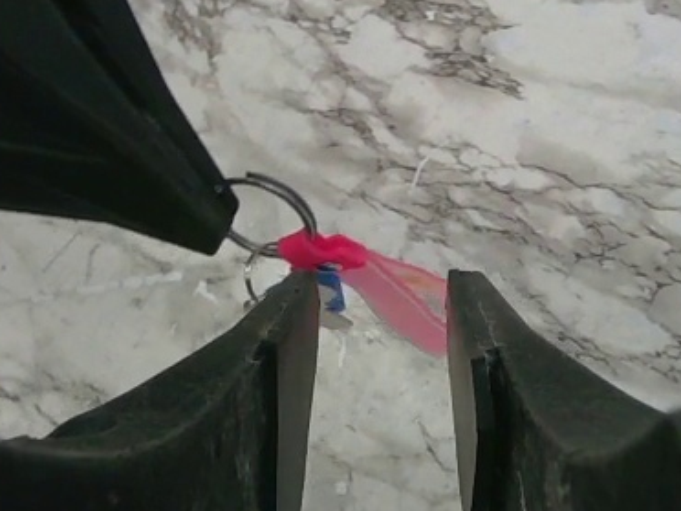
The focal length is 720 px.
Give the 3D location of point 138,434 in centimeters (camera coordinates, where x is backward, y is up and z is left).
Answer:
(-7.5, -1.7, 2.0)

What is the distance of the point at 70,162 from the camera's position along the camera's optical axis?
176 mm

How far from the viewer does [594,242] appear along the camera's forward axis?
1.175 feet

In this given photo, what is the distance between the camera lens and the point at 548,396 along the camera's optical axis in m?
0.08

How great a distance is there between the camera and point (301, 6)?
1.592 feet

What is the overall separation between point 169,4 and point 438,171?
251 millimetres

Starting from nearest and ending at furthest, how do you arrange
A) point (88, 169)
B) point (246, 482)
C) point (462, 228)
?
point (246, 482), point (88, 169), point (462, 228)

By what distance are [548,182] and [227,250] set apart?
18.1cm

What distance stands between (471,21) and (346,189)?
5.52 inches

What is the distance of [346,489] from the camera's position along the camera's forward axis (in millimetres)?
338

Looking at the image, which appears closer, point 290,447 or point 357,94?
point 290,447

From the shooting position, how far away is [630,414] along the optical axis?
7.3 centimetres

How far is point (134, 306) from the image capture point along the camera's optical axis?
16.16 inches

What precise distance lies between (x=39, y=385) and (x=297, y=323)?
1.072 ft

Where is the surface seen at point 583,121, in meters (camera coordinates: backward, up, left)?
(-0.390, 0.075, -0.136)

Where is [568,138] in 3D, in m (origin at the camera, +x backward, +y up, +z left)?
(-0.388, 0.065, -0.127)

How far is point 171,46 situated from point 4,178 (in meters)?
0.34

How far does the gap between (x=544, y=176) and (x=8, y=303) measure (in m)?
0.31

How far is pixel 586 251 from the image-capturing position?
356 mm

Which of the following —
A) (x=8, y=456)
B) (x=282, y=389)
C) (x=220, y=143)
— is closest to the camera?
(x=8, y=456)

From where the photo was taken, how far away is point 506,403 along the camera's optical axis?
81 mm

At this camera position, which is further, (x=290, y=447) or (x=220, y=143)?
(x=220, y=143)

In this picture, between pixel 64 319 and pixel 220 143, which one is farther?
pixel 220 143
